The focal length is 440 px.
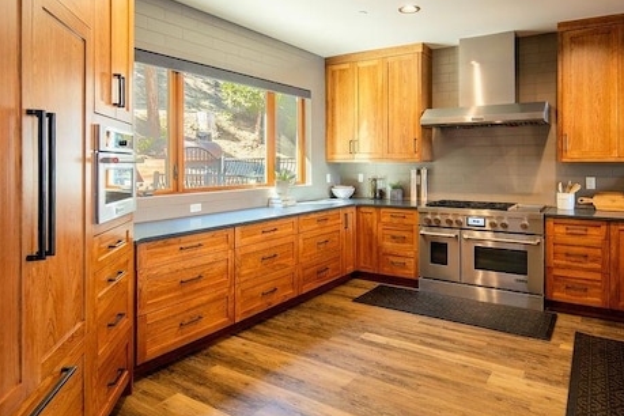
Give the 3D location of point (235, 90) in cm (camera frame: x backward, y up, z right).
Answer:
(-416, 112, -71)

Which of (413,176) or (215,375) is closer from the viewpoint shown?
(215,375)

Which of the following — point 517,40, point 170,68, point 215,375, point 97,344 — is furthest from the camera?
point 517,40

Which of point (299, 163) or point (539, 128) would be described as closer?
point (539, 128)

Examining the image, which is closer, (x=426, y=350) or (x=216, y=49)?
(x=426, y=350)

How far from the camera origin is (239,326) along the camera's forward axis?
3500 millimetres

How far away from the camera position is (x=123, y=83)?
91.6 inches

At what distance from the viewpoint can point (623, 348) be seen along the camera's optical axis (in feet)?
9.52

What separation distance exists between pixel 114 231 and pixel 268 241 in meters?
1.53

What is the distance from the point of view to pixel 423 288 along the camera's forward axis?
172 inches

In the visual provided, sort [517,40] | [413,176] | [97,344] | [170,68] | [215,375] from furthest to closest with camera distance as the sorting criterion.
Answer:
[413,176] → [517,40] → [170,68] → [215,375] → [97,344]

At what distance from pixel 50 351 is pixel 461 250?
135 inches

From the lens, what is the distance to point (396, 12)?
3551 millimetres

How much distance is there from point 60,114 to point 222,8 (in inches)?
95.0

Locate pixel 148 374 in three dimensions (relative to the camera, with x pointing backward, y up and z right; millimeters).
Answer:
(-2865, -1012, -986)

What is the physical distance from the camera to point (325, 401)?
96.7 inches

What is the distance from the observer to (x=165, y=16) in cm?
340

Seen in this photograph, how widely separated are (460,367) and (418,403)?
0.52m

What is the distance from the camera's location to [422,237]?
4.33m

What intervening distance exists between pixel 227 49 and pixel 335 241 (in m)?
2.11

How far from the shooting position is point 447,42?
14.5 ft

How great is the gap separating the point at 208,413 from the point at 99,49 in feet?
6.10

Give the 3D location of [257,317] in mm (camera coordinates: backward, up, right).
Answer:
(-3646, -873, -424)
